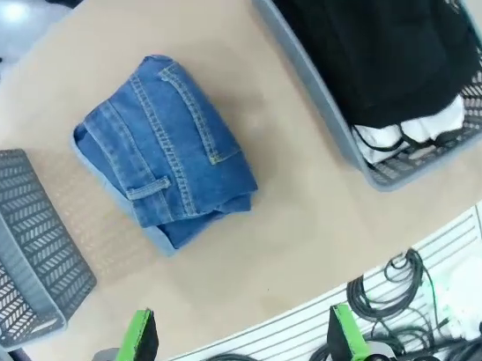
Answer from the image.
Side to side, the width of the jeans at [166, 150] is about 21.5 cm.
